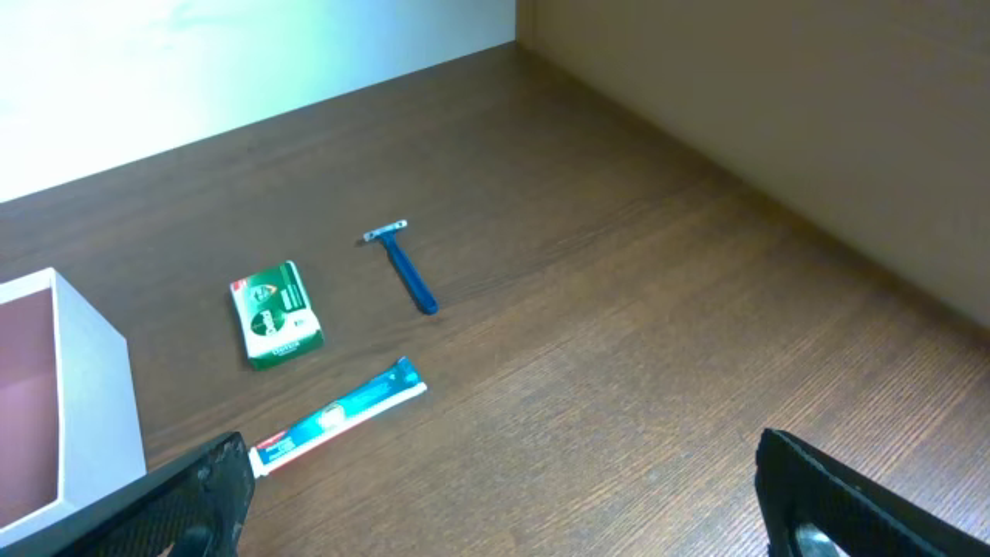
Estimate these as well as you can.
distance left right from fingers to the green packet? No need to be exact. Write numbers in words.
Left by one hundred seventy millimetres.
In this picture, the toothpaste tube at pixel [396, 386] is left of the gripper or right?
Left.
my fingertips and the blue razor: how far apart? No need to be exact. Write numbers in words.
Four hundred twenty-six millimetres.
Robot, how far forward along the gripper's pointing direction is the green packet from your fingertips? No need to be exact. Write numbers in words.
Two hundred seventy-six millimetres.
How far to go forward till I'm level with the toothpaste tube at pixel [396, 386]? No need to be exact. Write numbers in words.
Two hundred forty-two millimetres.
